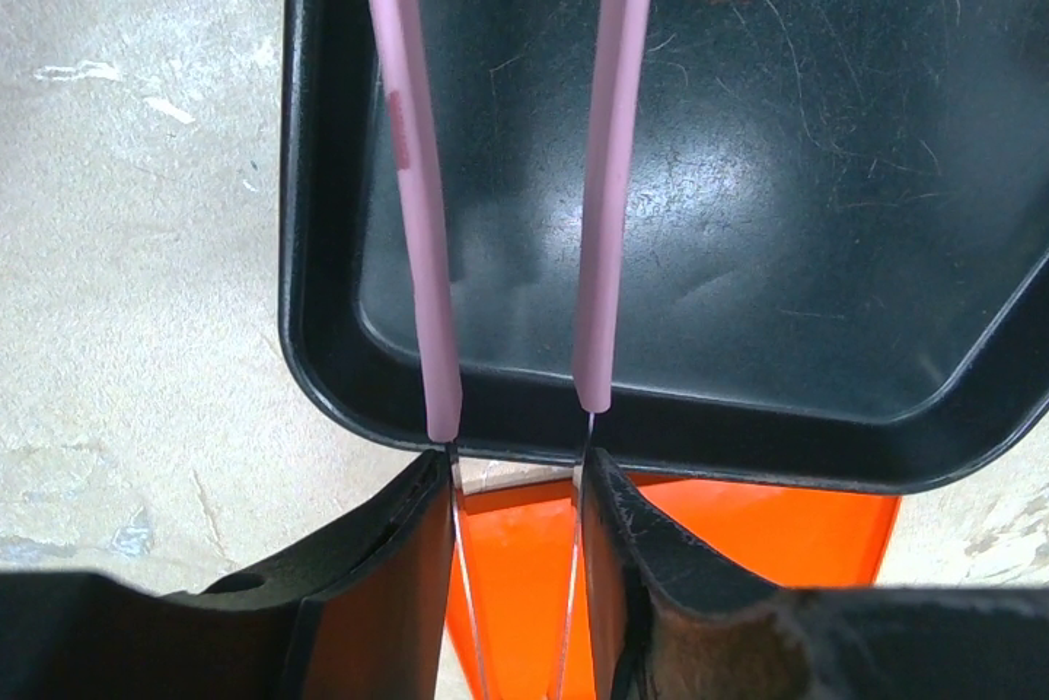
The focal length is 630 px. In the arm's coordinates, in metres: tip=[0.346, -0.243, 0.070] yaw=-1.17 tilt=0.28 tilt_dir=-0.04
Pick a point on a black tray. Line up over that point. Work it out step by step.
Black tray: pixel (890, 263)
Spot straight below the gripper: (504, 342)
Gap right in the image ≈ 0.121 m
Gap up in the image ≈ 0.021 m
Image right, in the arm's axes = (cos(yaw), sin(yaw)) = (cos(-1.17), sin(-1.17)) = (0.390, -0.921)
Image up, in the arm's axes = (-sin(yaw), cos(yaw)) = (0.921, 0.390)
Move = gap right × image right + gap up × image up = 0.121 × (0.390, -0.921) + 0.021 × (0.921, 0.390) = (0.067, -0.103) m
New position = tip + move = (0.346, -0.243) + (0.067, -0.103) = (0.413, -0.346) m
Length of the move = √(0.067² + (-0.103)²) = 0.123 m
Lined up before the move (within 0.02 m)? 0.123 ≥ 0.02, so no
